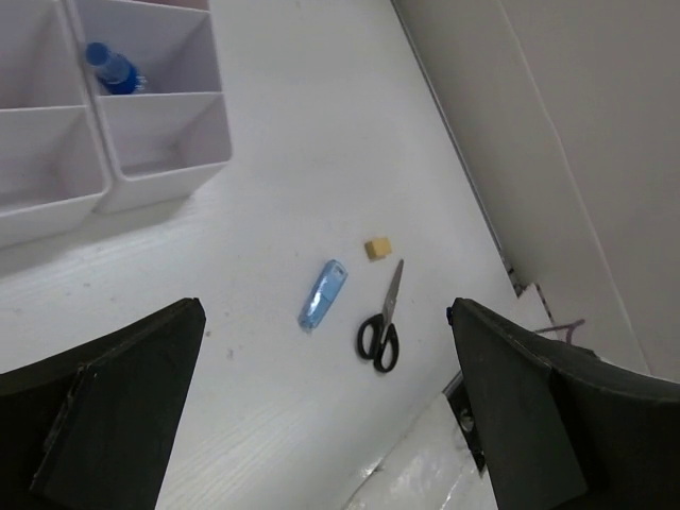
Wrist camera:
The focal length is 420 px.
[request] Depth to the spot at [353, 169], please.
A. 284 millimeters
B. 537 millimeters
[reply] B.
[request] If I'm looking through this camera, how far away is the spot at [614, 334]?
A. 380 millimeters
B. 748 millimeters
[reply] B.
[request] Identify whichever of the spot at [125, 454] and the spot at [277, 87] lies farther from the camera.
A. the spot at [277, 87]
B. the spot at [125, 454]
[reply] A.
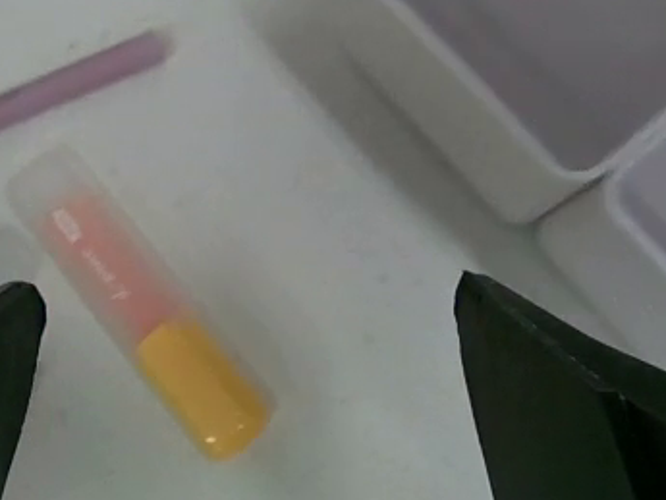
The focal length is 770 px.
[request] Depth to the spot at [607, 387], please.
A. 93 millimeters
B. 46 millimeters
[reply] A.
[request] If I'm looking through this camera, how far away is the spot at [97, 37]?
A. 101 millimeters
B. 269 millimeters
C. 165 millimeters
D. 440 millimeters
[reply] B.
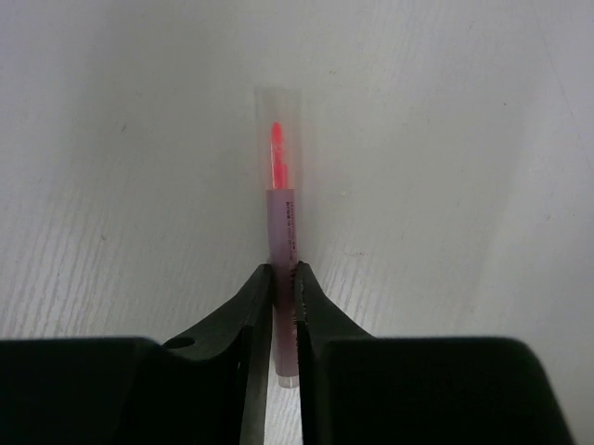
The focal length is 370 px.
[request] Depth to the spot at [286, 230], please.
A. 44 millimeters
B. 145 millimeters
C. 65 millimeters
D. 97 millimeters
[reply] B.
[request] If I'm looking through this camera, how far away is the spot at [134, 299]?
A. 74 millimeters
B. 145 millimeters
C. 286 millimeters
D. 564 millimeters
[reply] B.
